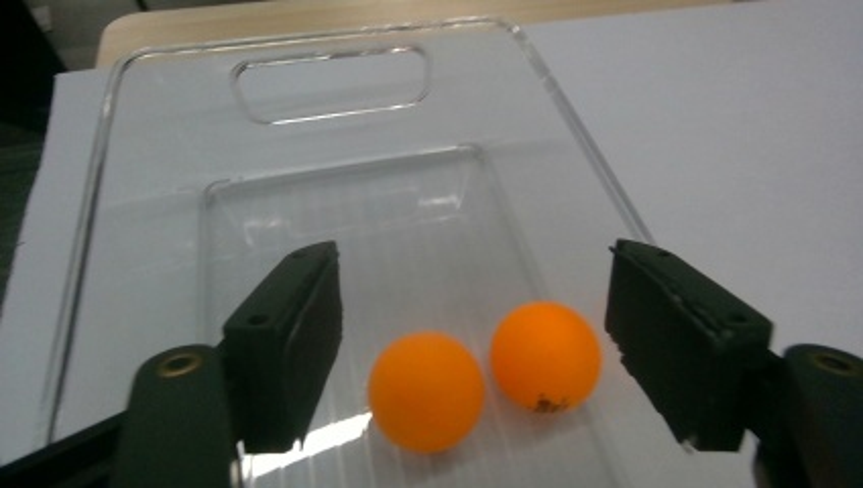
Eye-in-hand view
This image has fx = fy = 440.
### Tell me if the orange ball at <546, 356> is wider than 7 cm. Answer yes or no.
no

